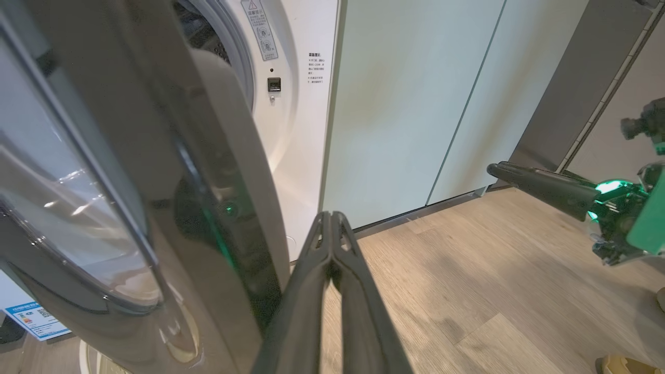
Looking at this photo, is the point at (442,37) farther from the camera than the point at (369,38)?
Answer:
yes
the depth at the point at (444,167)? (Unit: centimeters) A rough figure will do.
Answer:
75
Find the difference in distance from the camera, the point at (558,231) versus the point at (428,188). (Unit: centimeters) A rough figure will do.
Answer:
22
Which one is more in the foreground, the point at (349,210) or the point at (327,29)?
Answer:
point at (327,29)
